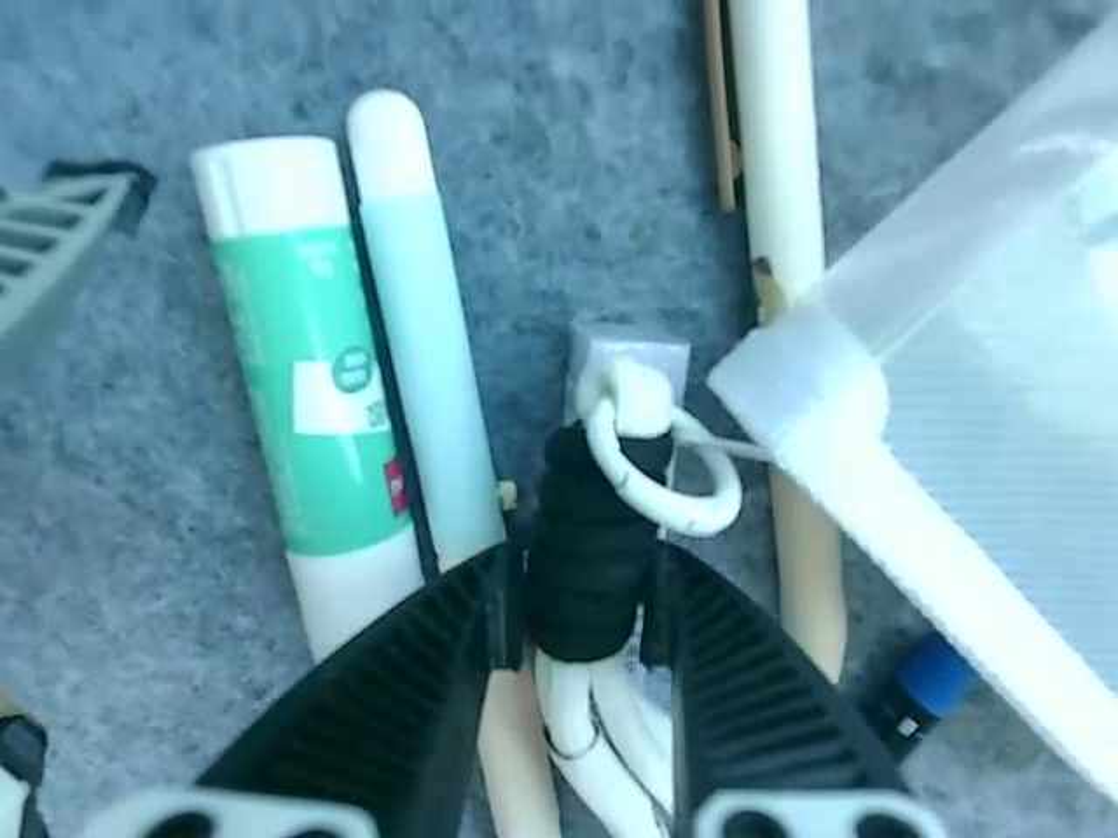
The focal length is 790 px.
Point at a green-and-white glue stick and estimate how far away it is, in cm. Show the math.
Pixel: (269, 192)
Endpoints: (251, 406), (380, 374)
Size in pixels = √((380 − 251)² + (406 − 374)²) = 133 px
Real size ≈ 1.8 cm
Distance = focal length × real size / size in pixels = 790 × 1.8 / 133 = 10.7 cm
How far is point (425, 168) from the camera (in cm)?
11.3
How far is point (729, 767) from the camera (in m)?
0.082
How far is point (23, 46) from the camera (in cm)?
11.5
